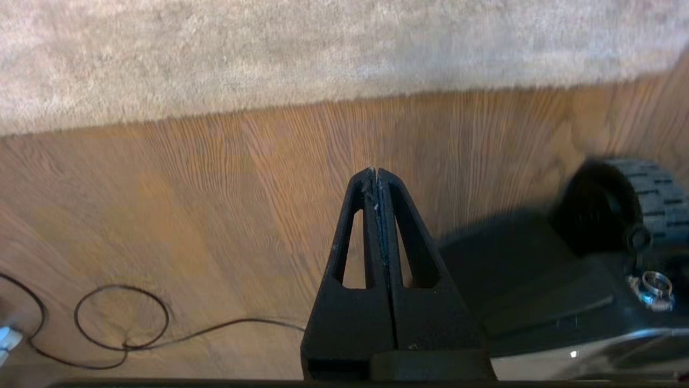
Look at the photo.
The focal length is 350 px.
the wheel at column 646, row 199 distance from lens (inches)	14.8
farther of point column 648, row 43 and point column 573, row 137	point column 573, row 137
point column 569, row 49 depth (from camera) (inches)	13.7
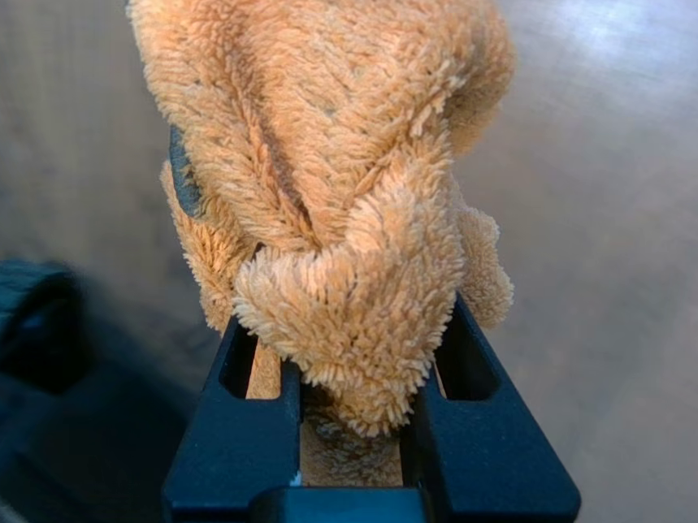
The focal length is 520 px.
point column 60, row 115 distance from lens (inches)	16.0
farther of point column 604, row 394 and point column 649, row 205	point column 604, row 394
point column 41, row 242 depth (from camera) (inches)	18.0
